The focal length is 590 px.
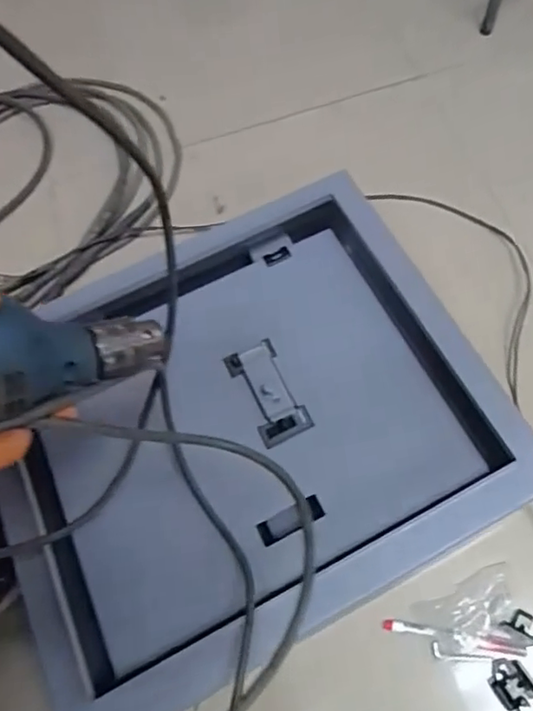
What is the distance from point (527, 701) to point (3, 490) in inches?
21.43

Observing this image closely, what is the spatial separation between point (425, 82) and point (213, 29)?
542 millimetres

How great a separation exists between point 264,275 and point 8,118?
1.902 feet

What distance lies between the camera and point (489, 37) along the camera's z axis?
95.9 centimetres

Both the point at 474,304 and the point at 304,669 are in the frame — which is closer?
the point at 304,669

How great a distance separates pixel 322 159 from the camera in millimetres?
935

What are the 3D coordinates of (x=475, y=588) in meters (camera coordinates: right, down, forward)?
(0.217, 0.237, 0.585)

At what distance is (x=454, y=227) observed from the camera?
0.809 meters

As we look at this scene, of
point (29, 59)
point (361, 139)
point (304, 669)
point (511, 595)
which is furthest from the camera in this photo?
point (361, 139)

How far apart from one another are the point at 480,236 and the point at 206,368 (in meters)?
0.436

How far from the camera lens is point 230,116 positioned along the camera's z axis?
1.417 m

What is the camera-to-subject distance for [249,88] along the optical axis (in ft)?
4.343

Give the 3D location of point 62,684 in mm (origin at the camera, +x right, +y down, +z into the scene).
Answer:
(-159, 261, 490)

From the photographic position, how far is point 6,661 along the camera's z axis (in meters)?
0.628

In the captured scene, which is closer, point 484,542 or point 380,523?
point 380,523

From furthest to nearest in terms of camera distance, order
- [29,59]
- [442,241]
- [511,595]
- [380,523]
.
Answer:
[442,241] → [511,595] → [380,523] → [29,59]

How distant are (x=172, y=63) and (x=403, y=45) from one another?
58.9cm

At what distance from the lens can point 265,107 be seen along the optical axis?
135.2cm

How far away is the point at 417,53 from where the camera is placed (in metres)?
0.989

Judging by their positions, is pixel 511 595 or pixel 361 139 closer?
pixel 511 595

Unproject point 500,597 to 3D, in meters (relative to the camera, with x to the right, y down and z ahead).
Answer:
(0.240, 0.244, 0.574)

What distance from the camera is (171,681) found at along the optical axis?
18.03 inches

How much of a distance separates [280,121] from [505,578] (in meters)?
0.720
